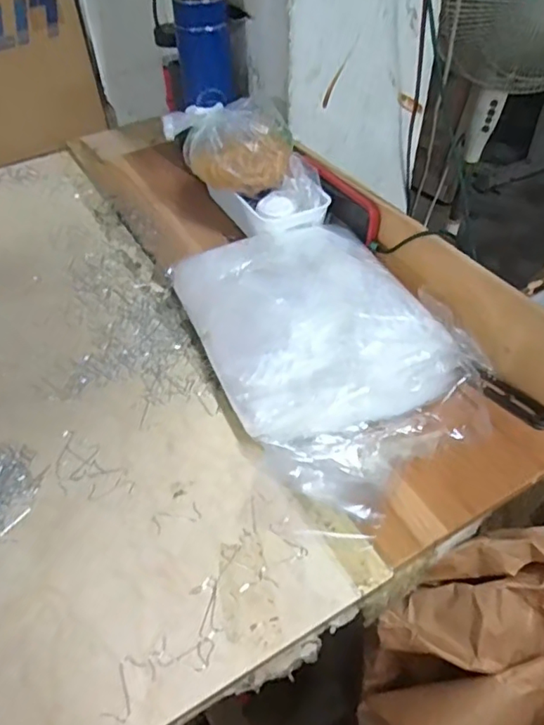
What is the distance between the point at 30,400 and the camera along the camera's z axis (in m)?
0.513

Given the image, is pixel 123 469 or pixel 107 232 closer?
pixel 123 469

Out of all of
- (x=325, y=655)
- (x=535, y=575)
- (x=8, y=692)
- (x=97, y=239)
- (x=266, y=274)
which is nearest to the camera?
(x=8, y=692)

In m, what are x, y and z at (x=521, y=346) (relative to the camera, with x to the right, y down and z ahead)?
(0.213, -0.013, 0.482)

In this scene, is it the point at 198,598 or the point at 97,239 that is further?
the point at 97,239

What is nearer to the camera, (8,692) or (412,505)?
(8,692)

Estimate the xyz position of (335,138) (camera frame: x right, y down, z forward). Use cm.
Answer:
(8.1, -28.7, 72.4)

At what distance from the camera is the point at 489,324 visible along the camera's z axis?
0.499m

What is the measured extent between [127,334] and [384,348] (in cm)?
25.8

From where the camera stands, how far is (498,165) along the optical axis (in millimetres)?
2208

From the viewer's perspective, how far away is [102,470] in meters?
0.459

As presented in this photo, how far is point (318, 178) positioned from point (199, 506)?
374 millimetres

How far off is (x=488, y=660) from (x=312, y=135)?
1.920ft

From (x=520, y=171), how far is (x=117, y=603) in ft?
7.808

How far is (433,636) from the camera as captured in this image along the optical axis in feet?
1.423

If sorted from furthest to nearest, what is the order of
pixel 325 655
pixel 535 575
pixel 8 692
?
pixel 325 655
pixel 535 575
pixel 8 692

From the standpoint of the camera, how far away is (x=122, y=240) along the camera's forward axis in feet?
2.239

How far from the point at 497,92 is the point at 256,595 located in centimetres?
102.7

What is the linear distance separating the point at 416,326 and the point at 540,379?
11.2 cm

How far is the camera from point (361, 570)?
0.394m

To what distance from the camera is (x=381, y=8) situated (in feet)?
2.113

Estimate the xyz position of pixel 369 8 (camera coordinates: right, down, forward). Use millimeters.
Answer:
(109, -398, 637)

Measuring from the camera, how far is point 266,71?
0.672 meters
